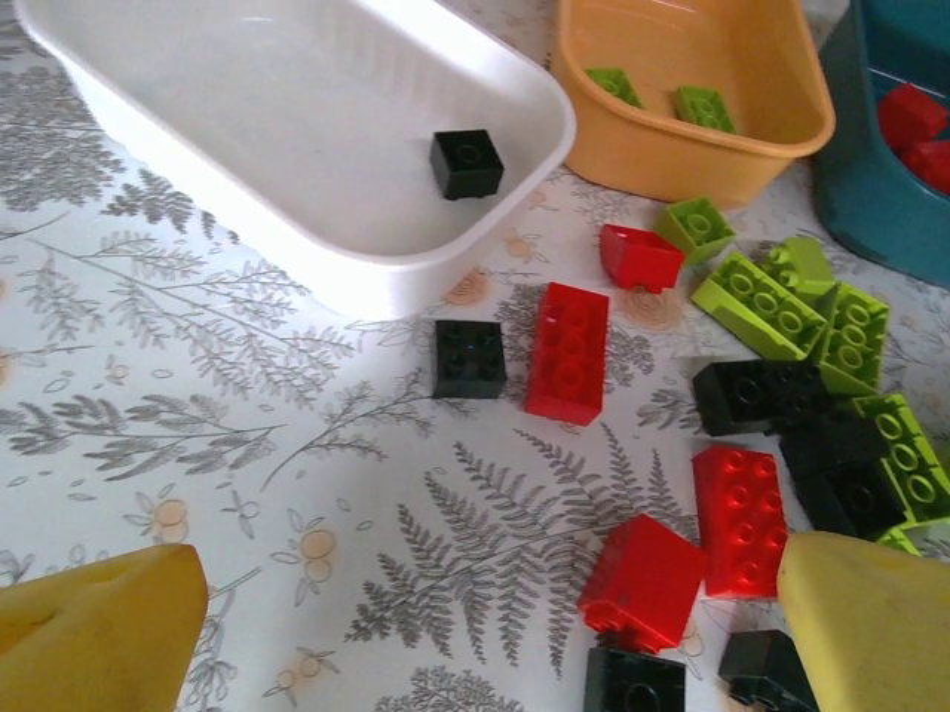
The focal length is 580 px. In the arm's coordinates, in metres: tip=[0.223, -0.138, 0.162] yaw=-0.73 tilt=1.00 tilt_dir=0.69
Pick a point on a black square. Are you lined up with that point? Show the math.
Black square: at (463, 156)
Going straight down, the gripper lands at: (404, 640)
Offset right in the image ~ 0.015 m
Offset up in the image ~ 0.235 m
Image right, in the arm's axes = (cos(yaw), sin(yaw)) = (cos(-0.73), sin(-0.73)) = (0.745, -0.667)
Image up, in the arm's axes = (-sin(yaw), cos(yaw)) = (0.667, 0.745)
Move = offset right * image right + offset up * image up = 0.015 * (0.745, -0.667) + 0.235 * (0.667, 0.745) = (0.168, 0.165) m
New position = tip + move = (0.223, -0.138) + (0.168, 0.165) = (0.391, 0.027) m
Length of the move = sqrt(0.168**2 + 0.165**2) = 0.235 m
Lined up (within 0.02 m)? 0.235 >= 0.02, so no
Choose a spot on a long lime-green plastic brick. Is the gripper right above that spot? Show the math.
Long lime-green plastic brick: at (769, 319)
Going straight down, the gripper lands at: (404, 640)
Offset right in the image ~ 0.187 m
Offset up in the image ~ 0.157 m
Image right, in the arm's axes = (cos(yaw), sin(yaw)) = (cos(-0.73), sin(-0.73)) = (0.745, -0.667)
Image up, in the arm's axes = (-sin(yaw), cos(yaw)) = (0.667, 0.745)
Move = offset right * image right + offset up * image up = 0.187 * (0.745, -0.667) + 0.157 * (0.667, 0.745) = (0.244, -0.008) m
New position = tip + move = (0.223, -0.138) + (0.244, -0.008) = (0.467, -0.146) m
Length of the move = sqrt(0.244**2 + (-0.008)**2) = 0.244 m
Lined up (within 0.02 m)? 0.244 >= 0.02, so no
